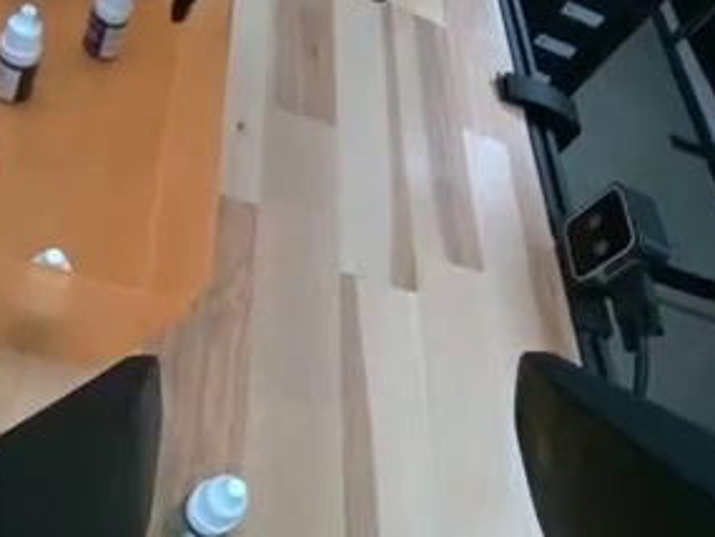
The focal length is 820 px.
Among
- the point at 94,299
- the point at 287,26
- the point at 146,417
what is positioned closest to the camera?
the point at 146,417

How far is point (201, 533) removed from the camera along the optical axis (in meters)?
0.27

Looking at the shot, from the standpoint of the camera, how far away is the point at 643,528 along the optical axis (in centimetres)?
7.9

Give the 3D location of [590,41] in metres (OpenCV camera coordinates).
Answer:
(0.240, -0.237, 0.873)

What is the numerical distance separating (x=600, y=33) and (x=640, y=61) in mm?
2122

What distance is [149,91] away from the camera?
0.41 metres

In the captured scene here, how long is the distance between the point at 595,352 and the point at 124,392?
40.1 centimetres

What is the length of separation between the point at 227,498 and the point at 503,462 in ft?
0.53

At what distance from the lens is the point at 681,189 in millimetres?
2449

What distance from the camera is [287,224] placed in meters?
0.40

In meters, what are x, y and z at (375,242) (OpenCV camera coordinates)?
(0.008, -0.014, 0.426)

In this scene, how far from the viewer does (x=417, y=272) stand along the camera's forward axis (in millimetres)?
428

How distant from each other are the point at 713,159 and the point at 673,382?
3.359 ft

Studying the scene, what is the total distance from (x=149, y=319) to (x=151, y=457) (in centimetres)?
19.5

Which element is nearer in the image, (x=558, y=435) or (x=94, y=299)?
(x=558, y=435)

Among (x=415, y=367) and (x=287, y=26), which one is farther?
(x=287, y=26)

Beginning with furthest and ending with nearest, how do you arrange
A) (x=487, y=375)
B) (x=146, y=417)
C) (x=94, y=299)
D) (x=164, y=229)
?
(x=487, y=375) > (x=164, y=229) > (x=94, y=299) > (x=146, y=417)

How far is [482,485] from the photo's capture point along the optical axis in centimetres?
37.1

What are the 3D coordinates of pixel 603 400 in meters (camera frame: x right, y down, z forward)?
(0.027, 0.014, 0.093)

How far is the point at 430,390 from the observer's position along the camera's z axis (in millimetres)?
388

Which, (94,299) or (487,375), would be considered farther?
(487,375)

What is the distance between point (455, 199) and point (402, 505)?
19.4 centimetres

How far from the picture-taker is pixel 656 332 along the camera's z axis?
432 mm
